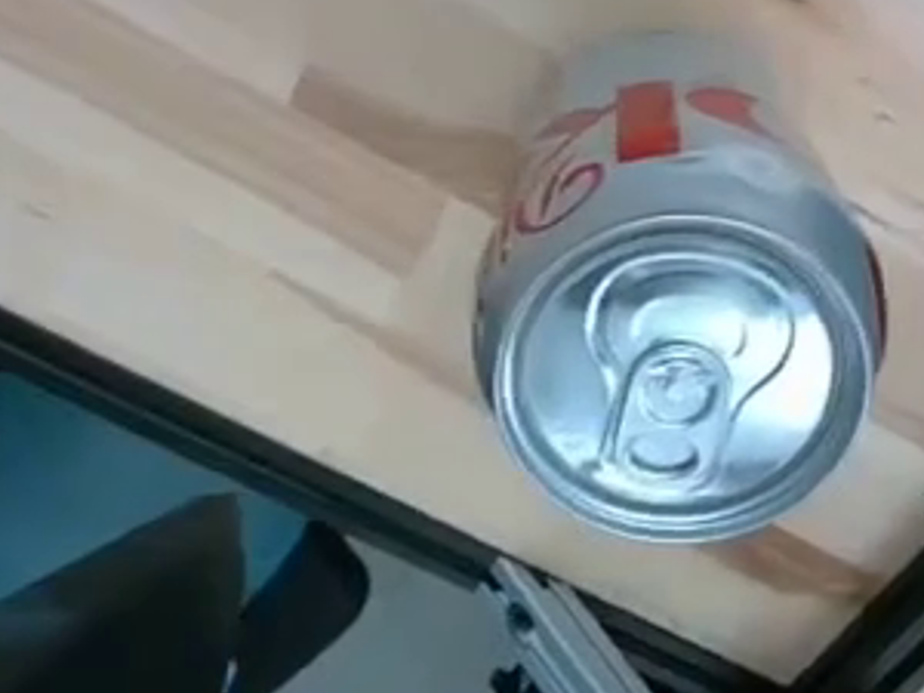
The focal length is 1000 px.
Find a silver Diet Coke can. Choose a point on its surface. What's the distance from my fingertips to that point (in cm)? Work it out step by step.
Where the fingertips would meet: at (613, 546), depth ≈ 10.9 cm
Silver Diet Coke can: at (685, 371), depth ≈ 15.0 cm
Forward = object depth - fingertip depth = 15.0 - 10.9 = 4.1 cm
Right of the fingertips ≈ 1.5 cm
Down from the fingertips ≈ -1.9 cm
Straight-line distance = √(forward² + right² + down²) = √(4.1² + 1.5² + (-1.9)²) = 4.8 cm
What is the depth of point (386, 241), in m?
0.277
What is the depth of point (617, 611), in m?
0.329
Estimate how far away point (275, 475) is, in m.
0.316
